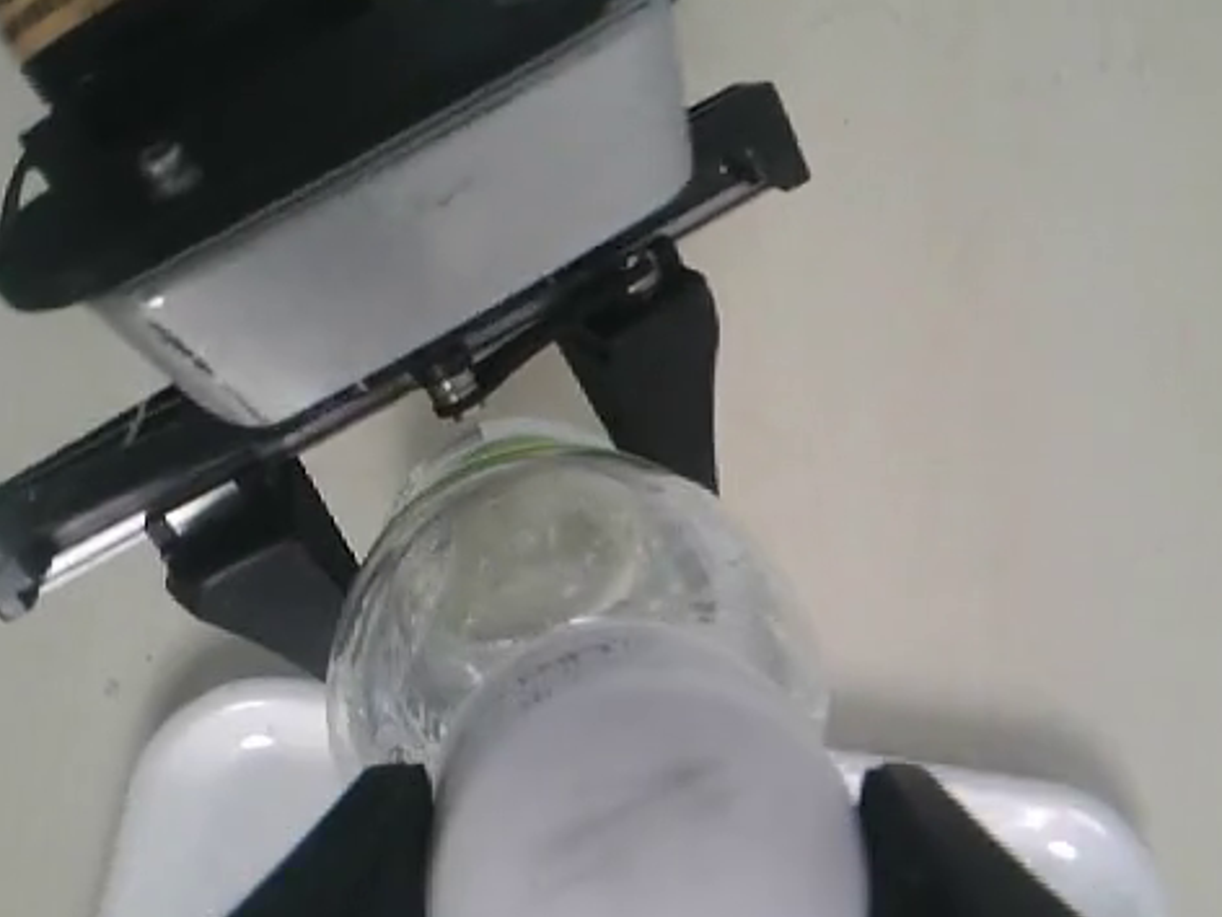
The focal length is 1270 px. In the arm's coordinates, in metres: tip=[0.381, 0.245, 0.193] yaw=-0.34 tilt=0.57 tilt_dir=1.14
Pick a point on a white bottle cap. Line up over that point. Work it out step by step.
White bottle cap: pixel (643, 897)
Spot straight below the gripper: (571, 810)
Offset right in the image ≈ -0.003 m
Offset up in the image ≈ -0.001 m
Image right, in the arm's axes = (cos(yaw), sin(yaw)) = (cos(-0.34), sin(-0.34)) = (0.943, -0.333)
Image up, in the arm's axes = (-sin(yaw), cos(yaw)) = (0.333, 0.943)
Move = offset right · image right + offset up · image up = -0.003 · (0.943, -0.333) + (-0.001) · (0.333, 0.943) = (-0.003, 0.000) m
New position = tip + move = (0.381, 0.245) + (-0.003, 0.000) = (0.378, 0.245) m
Distance to move = √((-0.003)² + 0.000²) = 0.003 m
Lined up before moving (within 0.02 m)? 0.003 < 0.02, so yes
